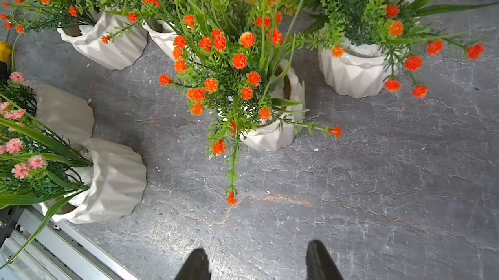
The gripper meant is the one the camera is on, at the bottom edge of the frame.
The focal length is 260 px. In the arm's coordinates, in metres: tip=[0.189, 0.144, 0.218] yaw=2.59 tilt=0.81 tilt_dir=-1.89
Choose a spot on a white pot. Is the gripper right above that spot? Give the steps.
White pot: at (114, 178)
Where the gripper would land: (298, 231)
Offset right in the image ≈ -0.198 m
Offset up in the image ≈ 0.051 m
Image right, in the arm's axes = (cos(yaw), sin(yaw)) = (cos(2.59), sin(2.59)) = (-0.852, 0.524)
Image up, in the arm's axes = (-sin(yaw), cos(yaw)) = (-0.524, -0.852)
Move = offset right × image right + offset up × image up = -0.198 × (-0.852, 0.524) + 0.051 × (-0.524, -0.852) = (0.142, -0.147) m
New position = tip + move = (0.189, 0.144) + (0.142, -0.147) = (0.331, -0.003) m
Length of the move = √(0.142² + (-0.147)²) = 0.204 m
Lined up (within 0.02 m)? 0.204 ≥ 0.02, so no
